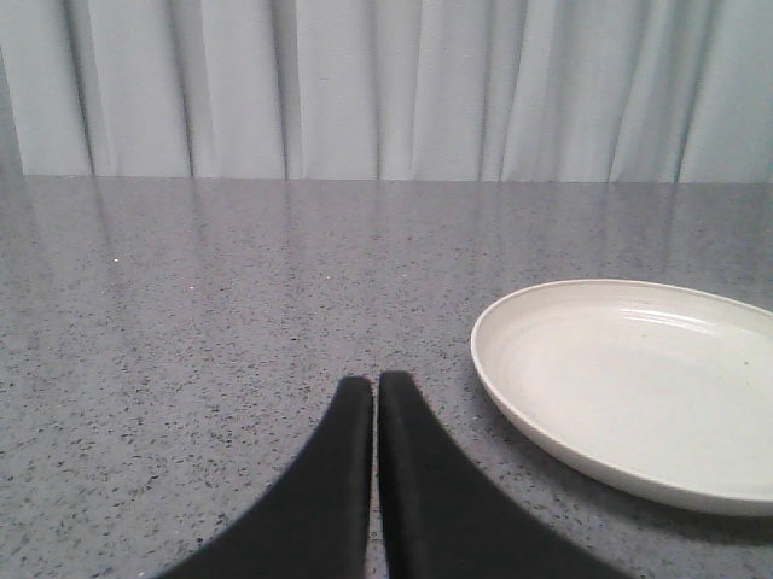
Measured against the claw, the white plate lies right.
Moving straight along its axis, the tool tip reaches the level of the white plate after 17.6 cm.
